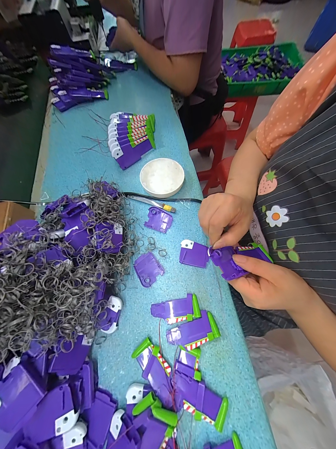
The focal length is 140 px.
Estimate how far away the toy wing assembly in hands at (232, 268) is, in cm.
23.5
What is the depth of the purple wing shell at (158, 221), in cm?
34.0
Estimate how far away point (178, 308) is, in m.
0.269
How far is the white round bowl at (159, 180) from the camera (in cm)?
36.5
